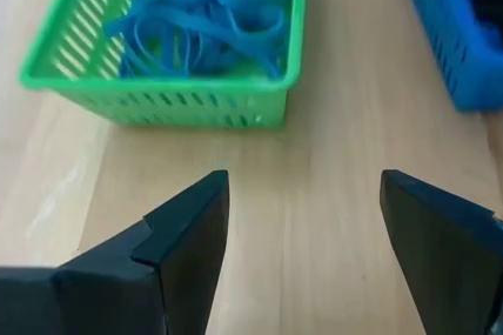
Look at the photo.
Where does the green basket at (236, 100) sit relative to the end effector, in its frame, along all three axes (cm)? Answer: left: 2.4 cm; up: 1.3 cm; forward: 5.2 cm
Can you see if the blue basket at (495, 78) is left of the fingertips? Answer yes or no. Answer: no
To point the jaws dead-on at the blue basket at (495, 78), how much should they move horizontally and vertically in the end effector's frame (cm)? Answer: right: 7.4 cm; up: 2.4 cm
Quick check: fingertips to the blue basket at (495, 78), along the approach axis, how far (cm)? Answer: ~4.3 cm
